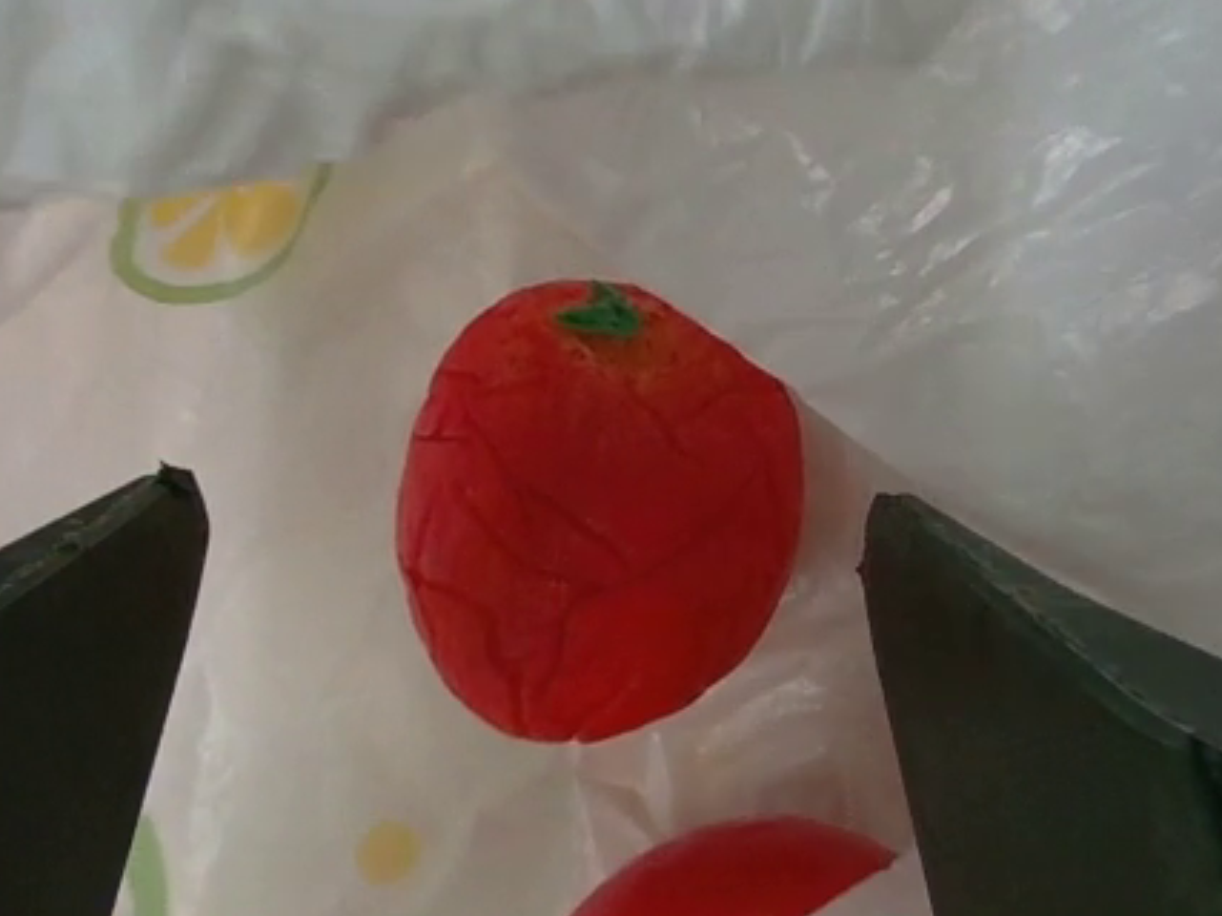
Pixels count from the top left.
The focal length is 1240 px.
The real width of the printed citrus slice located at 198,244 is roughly 0.023 metres.
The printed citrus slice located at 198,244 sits 0.264 metres from the camera.
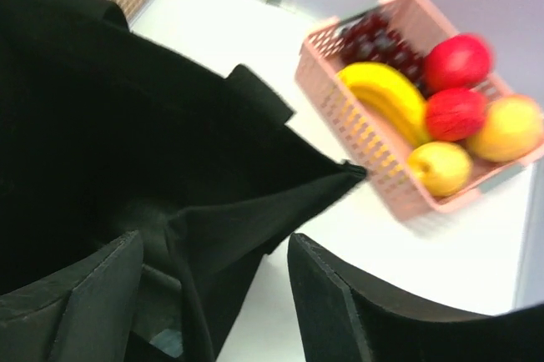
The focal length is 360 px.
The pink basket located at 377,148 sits 0.455 metres from the camera.
